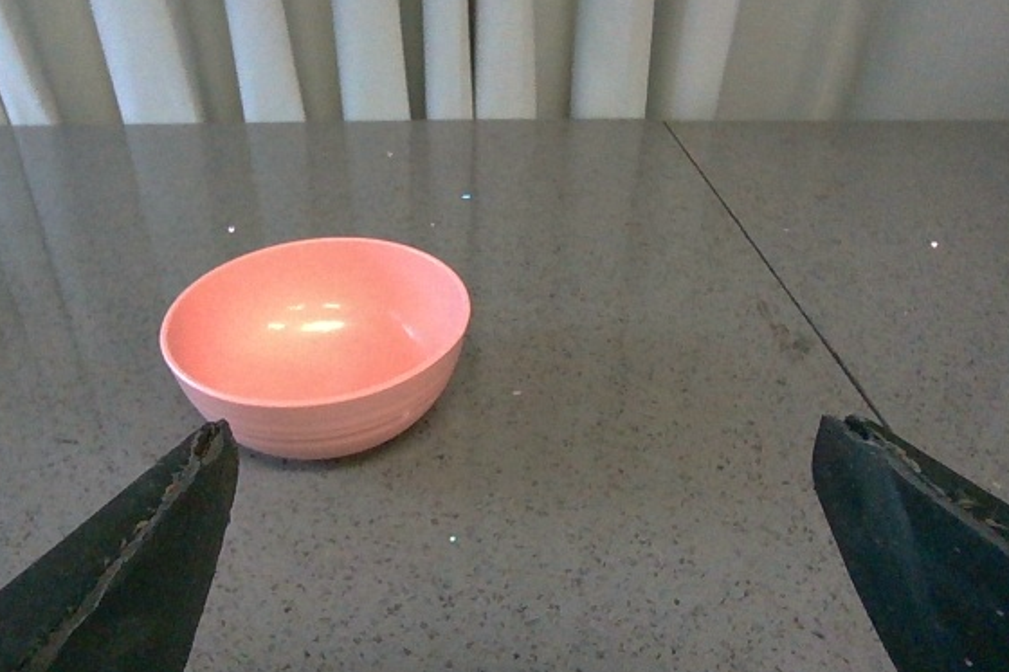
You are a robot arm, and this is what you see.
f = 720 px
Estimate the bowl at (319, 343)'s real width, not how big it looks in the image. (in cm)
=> 12.0
